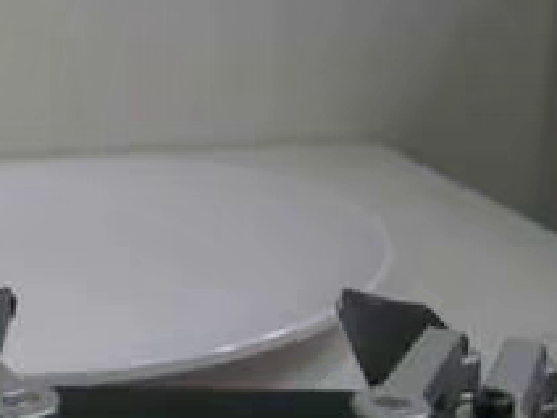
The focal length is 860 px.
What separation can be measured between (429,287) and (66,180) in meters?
0.271

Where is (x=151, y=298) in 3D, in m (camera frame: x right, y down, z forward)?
(-0.065, 0.044, 0.434)

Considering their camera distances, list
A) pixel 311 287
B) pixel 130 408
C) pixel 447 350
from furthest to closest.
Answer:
pixel 311 287, pixel 447 350, pixel 130 408

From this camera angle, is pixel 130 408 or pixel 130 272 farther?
pixel 130 272

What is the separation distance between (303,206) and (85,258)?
0.131 meters

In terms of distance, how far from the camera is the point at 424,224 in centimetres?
57.2

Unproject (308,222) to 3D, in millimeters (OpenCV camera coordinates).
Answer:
(15, 7, 500)

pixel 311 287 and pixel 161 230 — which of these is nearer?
pixel 311 287

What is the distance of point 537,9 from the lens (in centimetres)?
86.0

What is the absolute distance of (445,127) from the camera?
0.870m

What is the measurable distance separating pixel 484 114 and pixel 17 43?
1.497 ft

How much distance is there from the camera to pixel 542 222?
0.931 meters

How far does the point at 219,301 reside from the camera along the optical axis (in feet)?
1.417

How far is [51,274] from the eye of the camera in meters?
0.462

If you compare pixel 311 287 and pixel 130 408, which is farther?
pixel 311 287

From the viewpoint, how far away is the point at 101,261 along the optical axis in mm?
483

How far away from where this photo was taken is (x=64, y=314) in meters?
0.411

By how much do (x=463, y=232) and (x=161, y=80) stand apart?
33.6 cm

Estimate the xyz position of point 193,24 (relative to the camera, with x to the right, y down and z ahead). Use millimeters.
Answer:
(-78, -166, 768)

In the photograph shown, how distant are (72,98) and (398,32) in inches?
12.31

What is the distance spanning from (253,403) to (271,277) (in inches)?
11.35

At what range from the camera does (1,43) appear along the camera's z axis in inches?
28.50

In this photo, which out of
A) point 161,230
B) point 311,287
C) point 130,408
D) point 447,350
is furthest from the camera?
point 161,230
